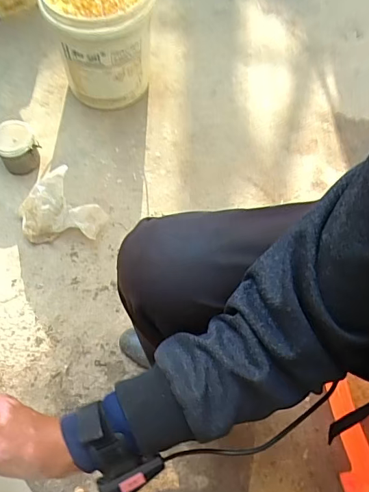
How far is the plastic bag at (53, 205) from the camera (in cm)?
95.0
